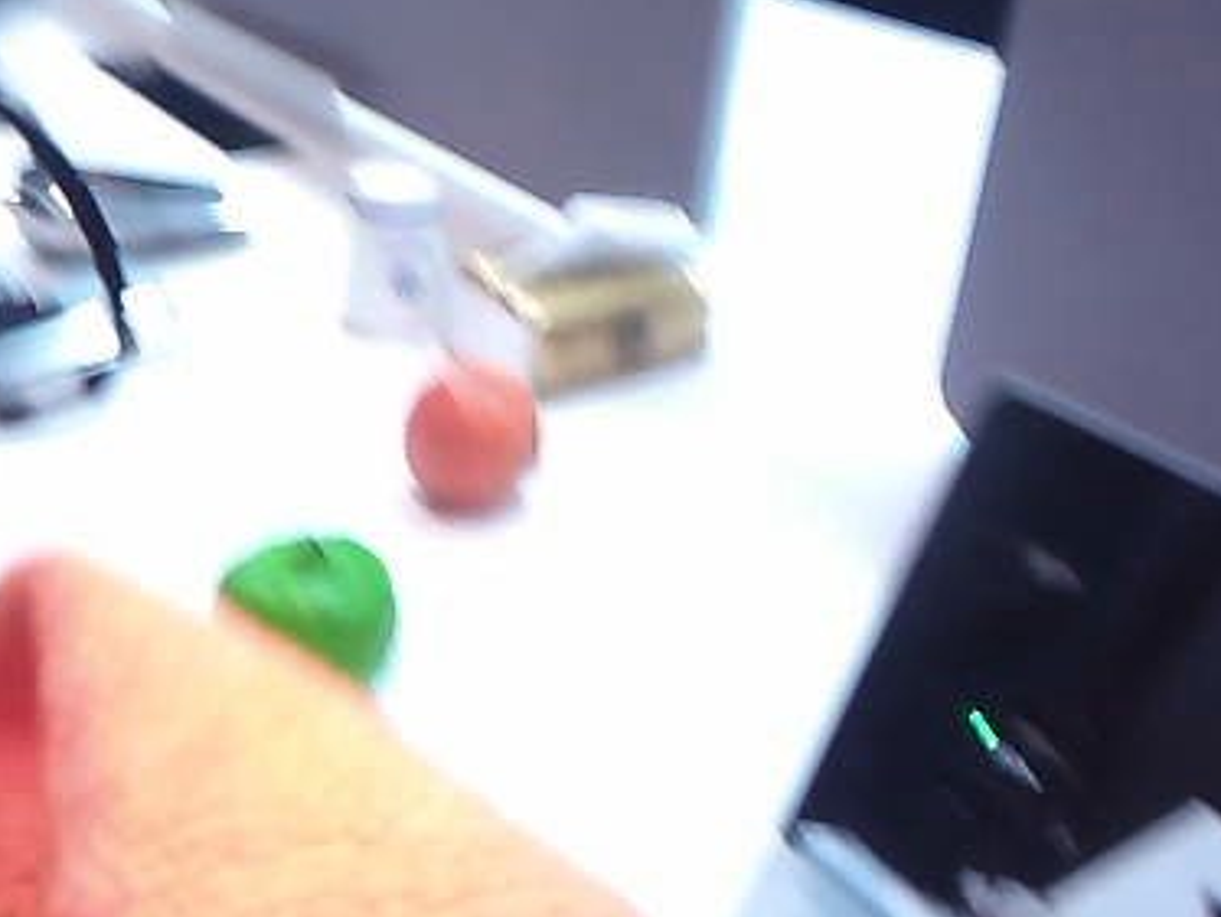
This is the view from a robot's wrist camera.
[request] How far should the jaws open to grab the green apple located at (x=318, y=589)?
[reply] 6.2 cm
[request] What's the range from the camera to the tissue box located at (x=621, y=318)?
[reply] 85.1 cm
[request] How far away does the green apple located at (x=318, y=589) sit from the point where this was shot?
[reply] 57.1 cm
